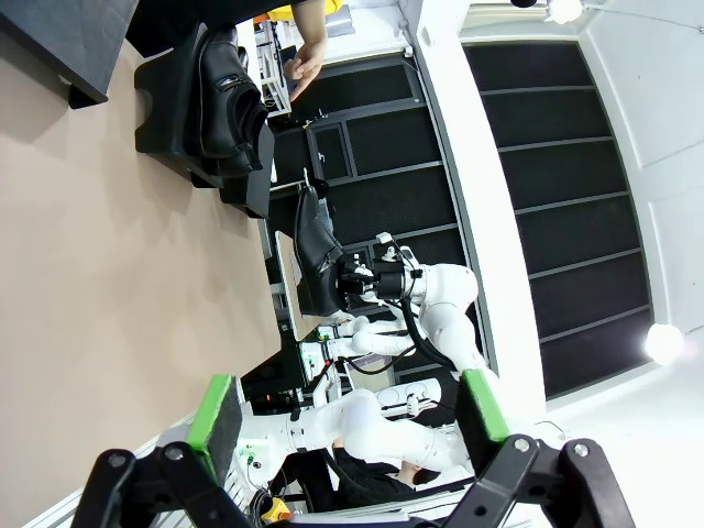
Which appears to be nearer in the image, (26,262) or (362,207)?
(26,262)

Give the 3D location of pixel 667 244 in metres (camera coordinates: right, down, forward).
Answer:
(4.042, -0.331, 3.926)

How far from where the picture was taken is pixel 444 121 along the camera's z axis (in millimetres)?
4799

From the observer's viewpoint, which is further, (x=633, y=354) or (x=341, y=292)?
(x=633, y=354)

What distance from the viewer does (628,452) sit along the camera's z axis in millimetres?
2952

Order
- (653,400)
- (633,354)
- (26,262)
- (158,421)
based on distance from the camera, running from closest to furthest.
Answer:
1. (26,262)
2. (158,421)
3. (653,400)
4. (633,354)

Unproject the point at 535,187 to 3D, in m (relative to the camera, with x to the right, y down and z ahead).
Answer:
(2.402, -1.078, 4.714)

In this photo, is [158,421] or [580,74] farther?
[580,74]

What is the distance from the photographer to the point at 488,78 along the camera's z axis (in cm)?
487.5

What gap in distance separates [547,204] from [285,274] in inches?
156.92

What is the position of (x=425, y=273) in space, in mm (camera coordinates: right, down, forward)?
(168, 6, 877)

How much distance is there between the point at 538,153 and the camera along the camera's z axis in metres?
4.737

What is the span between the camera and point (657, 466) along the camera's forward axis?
2532mm

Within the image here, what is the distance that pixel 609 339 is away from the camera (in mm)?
4518

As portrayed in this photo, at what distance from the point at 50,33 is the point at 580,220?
18.119ft

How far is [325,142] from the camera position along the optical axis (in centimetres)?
541.1

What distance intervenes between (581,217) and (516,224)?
99.9 centimetres

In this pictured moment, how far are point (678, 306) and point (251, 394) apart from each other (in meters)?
5.034

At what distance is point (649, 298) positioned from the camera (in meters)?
4.480

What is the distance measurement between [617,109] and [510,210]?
90.68 inches

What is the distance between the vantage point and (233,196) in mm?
912

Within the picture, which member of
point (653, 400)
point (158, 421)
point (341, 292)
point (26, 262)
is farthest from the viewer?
point (653, 400)

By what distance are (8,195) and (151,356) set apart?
28.4 centimetres
